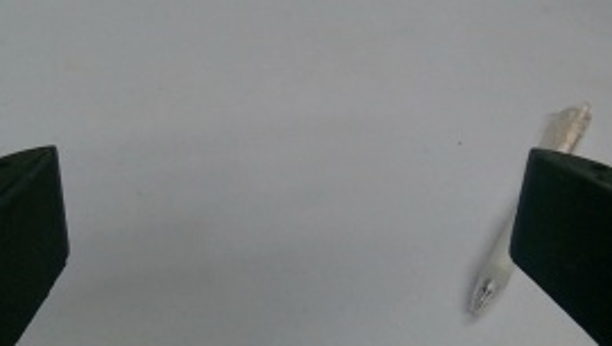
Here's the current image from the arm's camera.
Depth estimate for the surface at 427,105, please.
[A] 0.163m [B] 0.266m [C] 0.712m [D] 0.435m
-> B
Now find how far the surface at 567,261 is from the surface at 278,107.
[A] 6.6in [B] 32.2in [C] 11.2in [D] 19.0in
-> A
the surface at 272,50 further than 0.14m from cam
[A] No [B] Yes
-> B
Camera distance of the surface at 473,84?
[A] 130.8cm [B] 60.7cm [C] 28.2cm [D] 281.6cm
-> C
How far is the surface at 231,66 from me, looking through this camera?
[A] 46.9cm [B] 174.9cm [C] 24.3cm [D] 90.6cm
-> C
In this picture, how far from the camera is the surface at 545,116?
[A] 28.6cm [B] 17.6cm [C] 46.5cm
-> A
